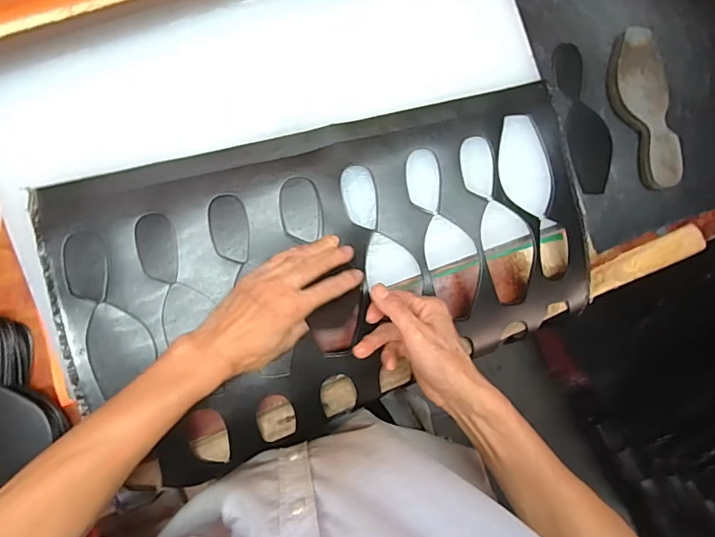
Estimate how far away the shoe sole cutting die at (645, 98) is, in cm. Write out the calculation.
Edge pixels: (628, 27), (661, 189)
Actual size ~ 20.9 cm
Size in pixels = sqrt((661 - 628)**2 + (189 - 27)**2) = 165 px
Focal length ~ 460 px
Distance = focal length * actual size / size in pixels = 460 * 20.9 / 165 = 58.3 cm
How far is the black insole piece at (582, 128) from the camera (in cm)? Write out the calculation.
Edge pixels: (567, 42), (600, 193)
Actual size ~ 19.9 cm
Size in pixels = sqrt((600 - 567)**2 + (193 - 42)**2) = 155 px
Distance = focal length * actual size / size in pixels = 460 * 19.9 / 155 = 59.1 cm
